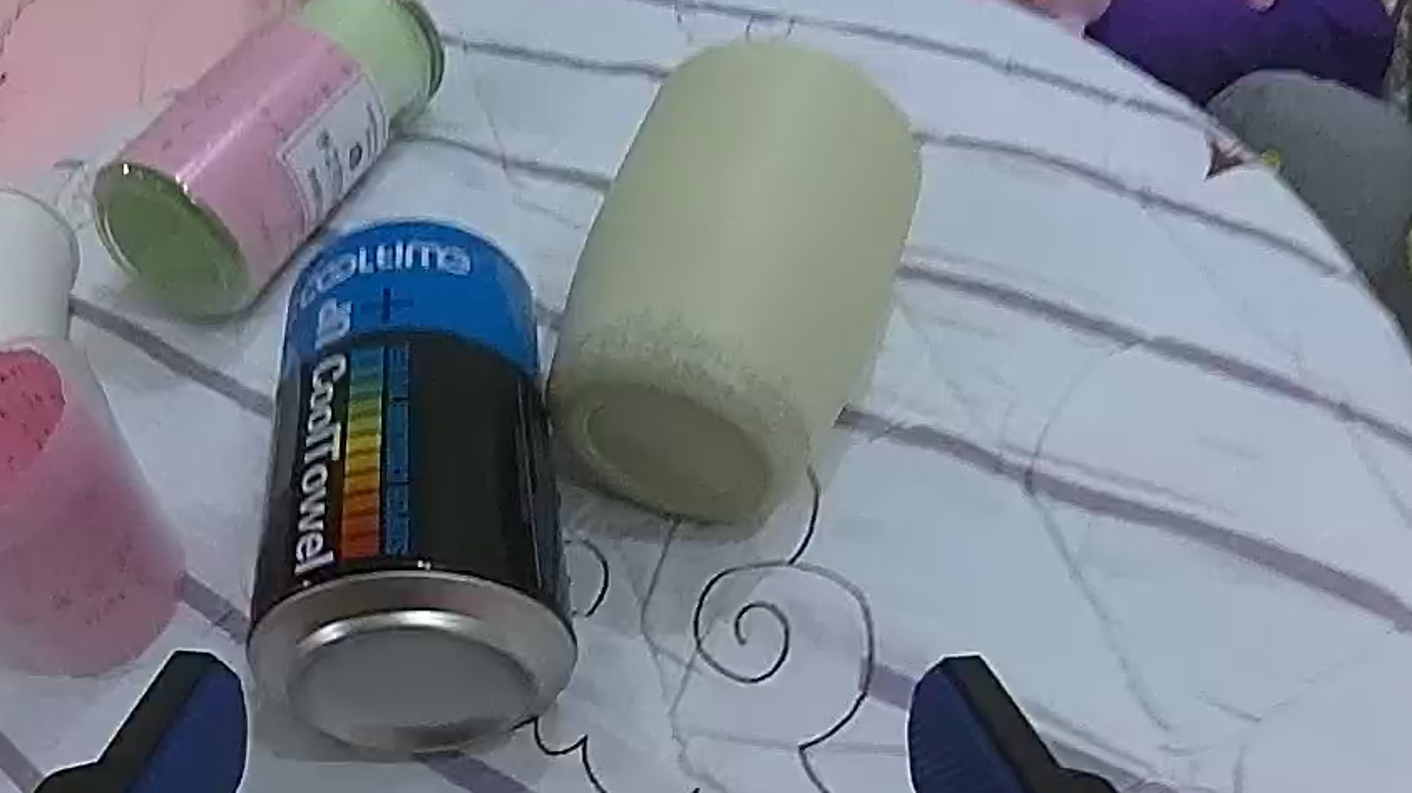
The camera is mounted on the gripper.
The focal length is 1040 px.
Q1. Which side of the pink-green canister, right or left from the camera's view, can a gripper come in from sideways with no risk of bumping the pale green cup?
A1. Left

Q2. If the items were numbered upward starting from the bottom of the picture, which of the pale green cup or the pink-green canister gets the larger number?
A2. The pink-green canister

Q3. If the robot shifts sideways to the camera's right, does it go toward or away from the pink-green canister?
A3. Away from

